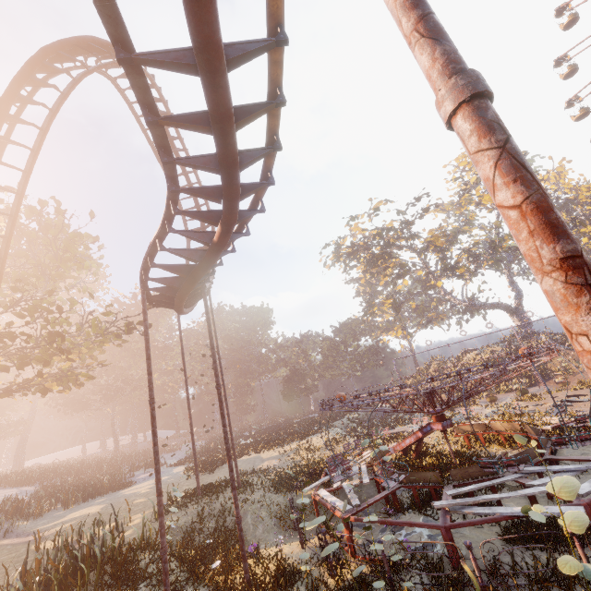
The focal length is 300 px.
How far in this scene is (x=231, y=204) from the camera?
6008 mm

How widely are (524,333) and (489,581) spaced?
43016mm

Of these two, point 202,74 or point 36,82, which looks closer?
point 202,74

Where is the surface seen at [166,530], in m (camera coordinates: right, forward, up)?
(-5.31, 12.17, -9.68)

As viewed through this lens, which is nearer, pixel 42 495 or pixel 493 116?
pixel 493 116

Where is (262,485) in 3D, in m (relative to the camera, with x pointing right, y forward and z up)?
(-1.70, 15.31, -9.83)

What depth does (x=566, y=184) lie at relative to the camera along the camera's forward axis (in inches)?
2114

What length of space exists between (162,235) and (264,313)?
6414 centimetres

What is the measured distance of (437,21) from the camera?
56.8 inches

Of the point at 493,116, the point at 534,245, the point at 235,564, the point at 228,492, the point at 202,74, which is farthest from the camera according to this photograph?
the point at 228,492

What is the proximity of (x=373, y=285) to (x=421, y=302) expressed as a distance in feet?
36.6

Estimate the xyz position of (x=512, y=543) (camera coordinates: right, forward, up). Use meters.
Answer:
(5.54, 7.53, -6.32)

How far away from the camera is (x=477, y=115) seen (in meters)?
1.26

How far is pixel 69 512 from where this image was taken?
21.0 meters

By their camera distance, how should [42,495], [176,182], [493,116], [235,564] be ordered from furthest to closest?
1. [42,495]
2. [235,564]
3. [176,182]
4. [493,116]

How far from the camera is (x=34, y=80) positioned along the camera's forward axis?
37.9 feet

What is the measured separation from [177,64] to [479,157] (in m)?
4.12

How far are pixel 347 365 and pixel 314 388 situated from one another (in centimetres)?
1595

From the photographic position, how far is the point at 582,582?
18.5 feet

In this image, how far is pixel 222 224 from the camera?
675cm

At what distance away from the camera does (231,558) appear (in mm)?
9641

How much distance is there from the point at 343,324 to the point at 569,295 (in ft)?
240

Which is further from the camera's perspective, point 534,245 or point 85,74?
point 85,74
